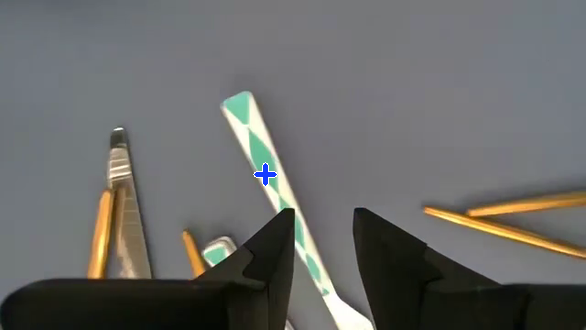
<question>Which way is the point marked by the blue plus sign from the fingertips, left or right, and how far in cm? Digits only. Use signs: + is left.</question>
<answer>+2.6</answer>
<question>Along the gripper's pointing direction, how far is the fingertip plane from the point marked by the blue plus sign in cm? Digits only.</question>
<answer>5.0</answer>
